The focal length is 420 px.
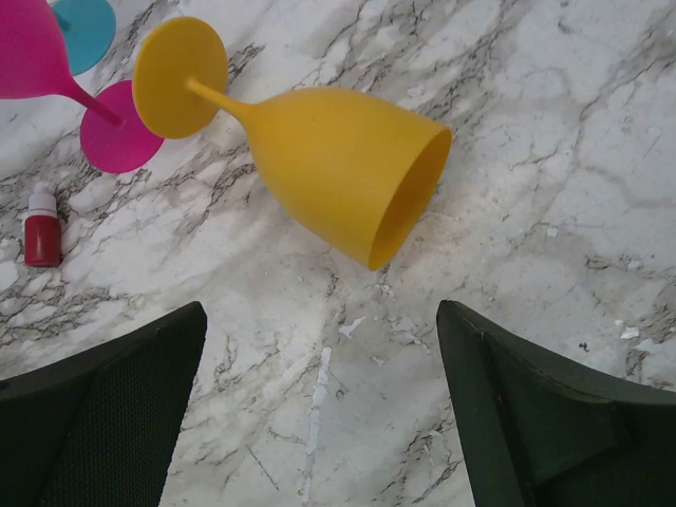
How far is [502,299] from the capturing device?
0.238 metres

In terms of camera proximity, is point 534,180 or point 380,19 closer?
point 534,180

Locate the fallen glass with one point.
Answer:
(338,168)

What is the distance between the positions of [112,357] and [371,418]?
0.179 metres

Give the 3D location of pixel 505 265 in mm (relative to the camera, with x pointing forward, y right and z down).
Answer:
(240, 95, 4)

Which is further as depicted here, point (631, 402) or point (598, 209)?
point (598, 209)

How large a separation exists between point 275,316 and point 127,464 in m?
0.169

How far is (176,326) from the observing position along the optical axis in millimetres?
121

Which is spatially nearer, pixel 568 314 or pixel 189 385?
pixel 189 385

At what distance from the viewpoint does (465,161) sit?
0.255 meters

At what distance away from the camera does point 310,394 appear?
0.818 feet

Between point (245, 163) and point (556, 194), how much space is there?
198 mm

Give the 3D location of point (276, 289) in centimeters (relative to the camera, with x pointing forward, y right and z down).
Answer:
(26.4, -4.2, 2.0)

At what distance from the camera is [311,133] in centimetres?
19.5

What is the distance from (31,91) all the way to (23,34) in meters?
0.035

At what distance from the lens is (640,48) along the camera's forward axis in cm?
24.6

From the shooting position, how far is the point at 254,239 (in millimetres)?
273

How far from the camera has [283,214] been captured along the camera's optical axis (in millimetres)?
272
